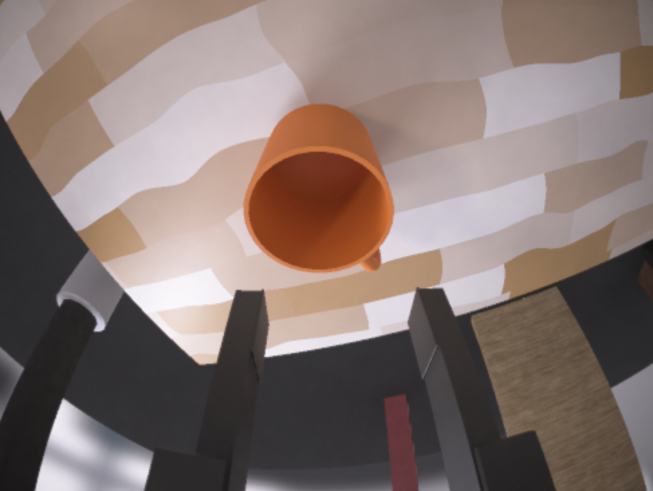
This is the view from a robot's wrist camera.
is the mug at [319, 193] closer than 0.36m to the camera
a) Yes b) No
a)
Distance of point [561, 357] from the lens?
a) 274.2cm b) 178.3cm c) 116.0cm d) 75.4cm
c)
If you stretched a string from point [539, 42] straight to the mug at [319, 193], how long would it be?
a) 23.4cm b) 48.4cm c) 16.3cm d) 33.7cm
a)
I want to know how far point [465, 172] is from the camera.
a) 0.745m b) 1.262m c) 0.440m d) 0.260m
d)
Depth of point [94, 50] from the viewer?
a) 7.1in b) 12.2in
a)
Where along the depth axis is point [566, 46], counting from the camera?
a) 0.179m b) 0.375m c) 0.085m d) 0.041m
a)
